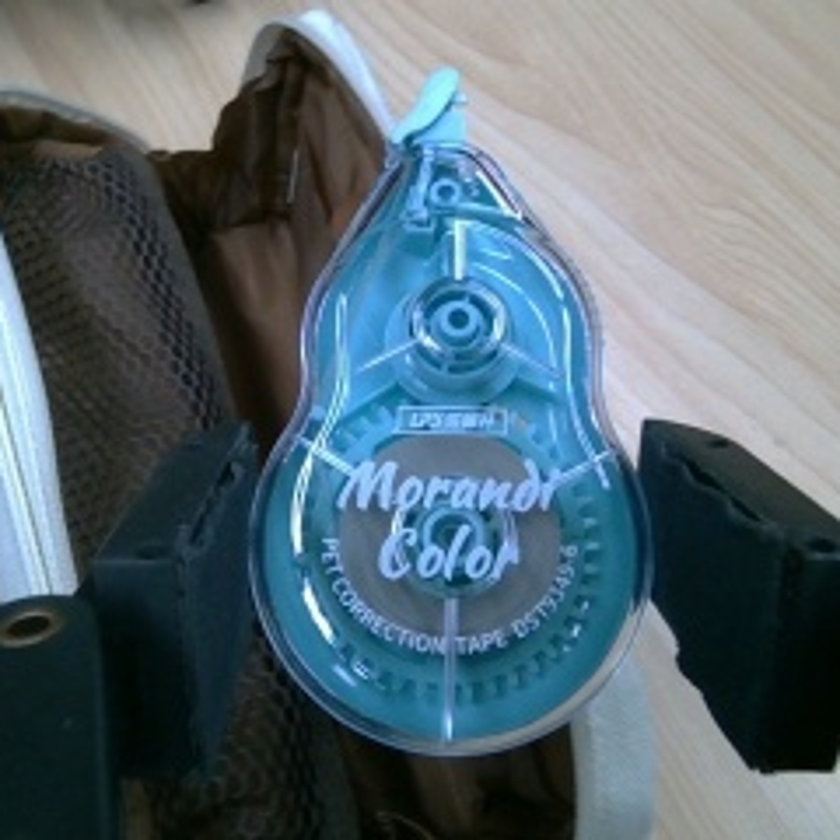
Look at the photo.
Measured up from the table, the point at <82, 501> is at 7.2 cm.
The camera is 23.4 cm above the table.
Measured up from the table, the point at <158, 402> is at 6.2 cm.
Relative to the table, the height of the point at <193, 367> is 5.8 cm.
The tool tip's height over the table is 12.7 cm.
